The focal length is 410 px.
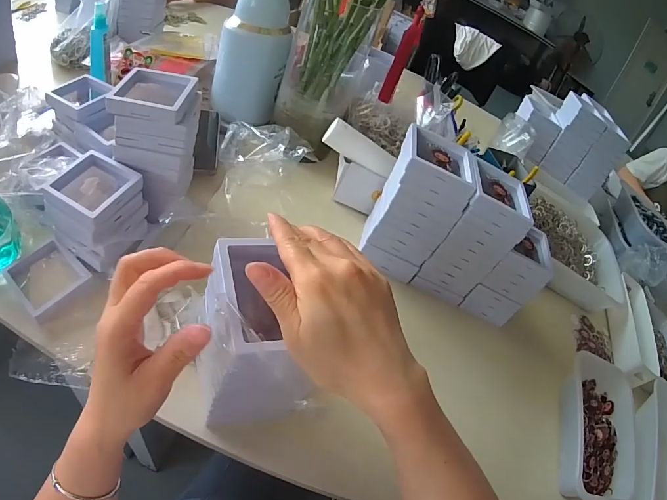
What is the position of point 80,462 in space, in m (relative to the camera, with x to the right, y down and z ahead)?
(-0.175, 0.158, 0.220)

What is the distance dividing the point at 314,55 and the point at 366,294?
46.7cm

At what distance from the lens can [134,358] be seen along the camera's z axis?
0.723 ft

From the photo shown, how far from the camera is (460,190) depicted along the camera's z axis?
1.519ft

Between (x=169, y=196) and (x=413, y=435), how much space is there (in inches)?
15.43

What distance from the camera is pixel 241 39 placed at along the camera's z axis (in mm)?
607

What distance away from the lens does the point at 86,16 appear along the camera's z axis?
0.622m

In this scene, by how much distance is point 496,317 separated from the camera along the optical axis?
1.950 feet

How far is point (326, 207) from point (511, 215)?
11.75 inches

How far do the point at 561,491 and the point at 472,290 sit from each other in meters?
0.347

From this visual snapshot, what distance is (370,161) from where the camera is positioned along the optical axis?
0.608 metres

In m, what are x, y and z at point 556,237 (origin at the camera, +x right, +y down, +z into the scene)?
(0.470, -0.024, 0.752)

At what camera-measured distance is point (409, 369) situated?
0.242 metres

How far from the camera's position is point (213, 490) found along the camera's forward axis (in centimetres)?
52.6

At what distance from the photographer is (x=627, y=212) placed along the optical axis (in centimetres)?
92.8

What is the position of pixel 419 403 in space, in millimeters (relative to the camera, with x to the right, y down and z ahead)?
(56, 93, 234)
